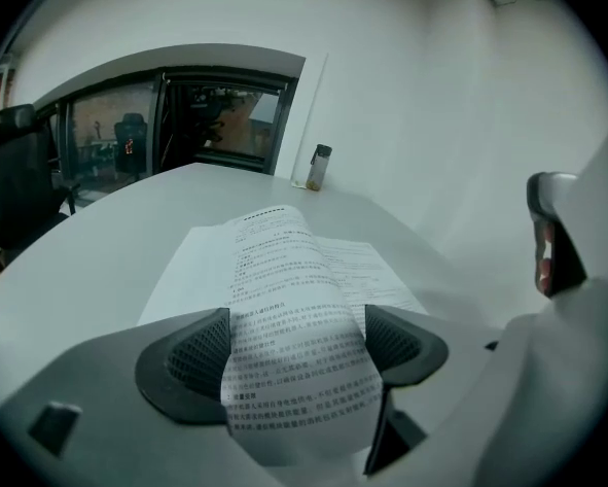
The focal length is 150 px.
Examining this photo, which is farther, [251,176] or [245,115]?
[245,115]

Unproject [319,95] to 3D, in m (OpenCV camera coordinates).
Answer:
(0.081, -0.701, 0.560)

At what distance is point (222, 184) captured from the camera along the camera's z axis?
1.417 ft

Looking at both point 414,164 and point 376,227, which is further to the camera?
point 414,164

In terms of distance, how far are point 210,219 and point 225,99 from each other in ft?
4.16

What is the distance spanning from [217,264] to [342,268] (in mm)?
170

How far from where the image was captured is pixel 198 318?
62mm

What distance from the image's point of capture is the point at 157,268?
14.0 centimetres

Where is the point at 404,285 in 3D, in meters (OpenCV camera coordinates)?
(0.170, 0.072, 0.234)

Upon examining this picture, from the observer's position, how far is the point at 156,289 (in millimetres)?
121

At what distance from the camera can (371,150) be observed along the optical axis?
2.402 feet

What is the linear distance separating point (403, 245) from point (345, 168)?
560 mm

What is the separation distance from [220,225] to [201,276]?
106mm

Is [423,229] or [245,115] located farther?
[245,115]

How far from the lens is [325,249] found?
0.26 m

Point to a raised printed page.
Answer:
(277, 253)

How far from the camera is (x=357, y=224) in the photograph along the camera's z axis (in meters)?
0.43

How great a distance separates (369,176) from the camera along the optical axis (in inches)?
31.89
